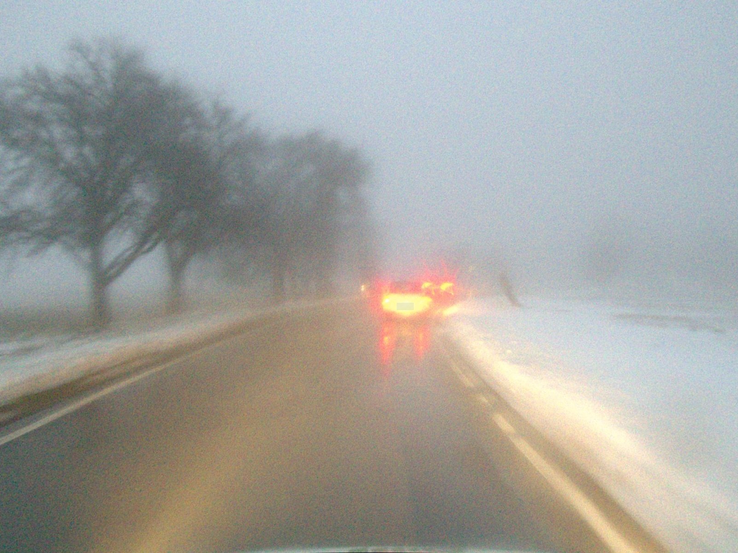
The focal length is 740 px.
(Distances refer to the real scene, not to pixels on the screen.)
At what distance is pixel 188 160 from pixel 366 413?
13890mm

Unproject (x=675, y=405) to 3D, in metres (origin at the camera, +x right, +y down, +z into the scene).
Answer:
(3.69, 1.48, 8.96)

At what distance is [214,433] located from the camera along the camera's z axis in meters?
7.06

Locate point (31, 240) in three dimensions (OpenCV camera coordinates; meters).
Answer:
(-8.84, -0.89, 19.51)

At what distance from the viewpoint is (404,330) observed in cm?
2610

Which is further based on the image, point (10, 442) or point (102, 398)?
point (102, 398)

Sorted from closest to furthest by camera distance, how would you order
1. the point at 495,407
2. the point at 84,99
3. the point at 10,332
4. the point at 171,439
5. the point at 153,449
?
1. the point at 153,449
2. the point at 171,439
3. the point at 495,407
4. the point at 84,99
5. the point at 10,332

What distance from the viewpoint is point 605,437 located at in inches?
282

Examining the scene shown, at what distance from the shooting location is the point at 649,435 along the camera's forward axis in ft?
22.6

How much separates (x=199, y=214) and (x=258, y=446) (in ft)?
50.7

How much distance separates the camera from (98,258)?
76.4 feet

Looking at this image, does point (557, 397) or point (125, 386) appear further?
point (125, 386)

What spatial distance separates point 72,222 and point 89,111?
2.87 metres

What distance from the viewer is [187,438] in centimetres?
688

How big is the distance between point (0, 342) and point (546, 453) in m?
15.6

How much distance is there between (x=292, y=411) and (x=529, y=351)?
8056 millimetres

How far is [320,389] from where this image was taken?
9932mm

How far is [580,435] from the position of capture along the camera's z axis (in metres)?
7.45

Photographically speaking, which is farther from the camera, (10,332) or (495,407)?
(10,332)

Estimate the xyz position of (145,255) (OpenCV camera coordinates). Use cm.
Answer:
(-728, -66, 2427)

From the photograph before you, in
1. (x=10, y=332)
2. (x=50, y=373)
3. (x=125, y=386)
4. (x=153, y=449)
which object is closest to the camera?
(x=153, y=449)

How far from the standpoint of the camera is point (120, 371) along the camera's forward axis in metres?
11.7

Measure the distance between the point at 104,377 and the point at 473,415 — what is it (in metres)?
5.74
